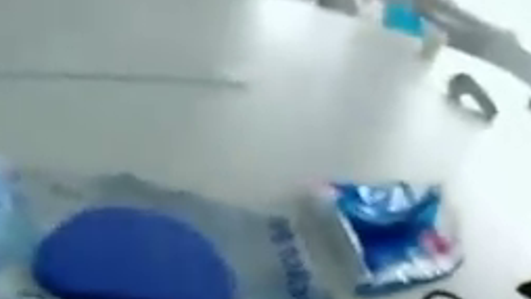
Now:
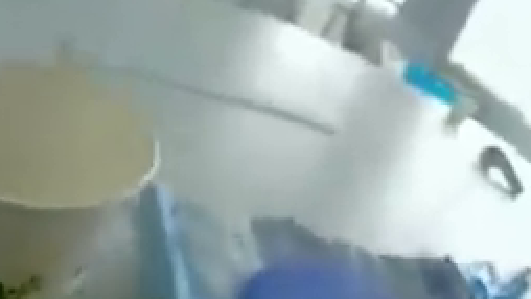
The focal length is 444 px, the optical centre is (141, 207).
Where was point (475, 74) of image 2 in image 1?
[460, 5]
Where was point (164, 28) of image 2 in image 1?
[92, 26]
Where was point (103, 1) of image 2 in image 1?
[40, 12]
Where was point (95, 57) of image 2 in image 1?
[15, 69]
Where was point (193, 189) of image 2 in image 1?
[69, 160]
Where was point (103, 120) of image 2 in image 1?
out of view
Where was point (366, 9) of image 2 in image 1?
out of view
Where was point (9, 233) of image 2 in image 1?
out of view
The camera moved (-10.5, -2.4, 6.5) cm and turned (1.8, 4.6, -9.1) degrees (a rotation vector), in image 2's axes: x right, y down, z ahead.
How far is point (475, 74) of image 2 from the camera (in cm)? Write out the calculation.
In image 1: (460, 5)
Lens distortion: too large to triangulate
Estimated depth ≈ 195.8 cm
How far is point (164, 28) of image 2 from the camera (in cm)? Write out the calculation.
In image 1: (92, 26)
Lens distortion: too large to triangulate
Estimated depth ≈ 52.9 cm
